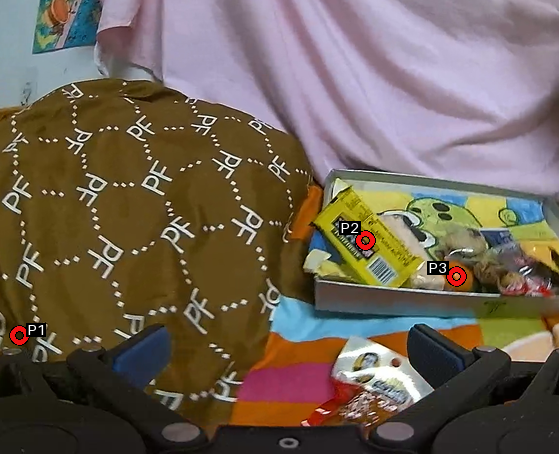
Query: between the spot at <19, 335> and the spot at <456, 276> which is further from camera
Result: The spot at <456, 276>
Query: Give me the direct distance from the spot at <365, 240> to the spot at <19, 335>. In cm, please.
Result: About 31.0 centimetres
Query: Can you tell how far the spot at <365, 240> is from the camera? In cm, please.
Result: About 33.9 centimetres
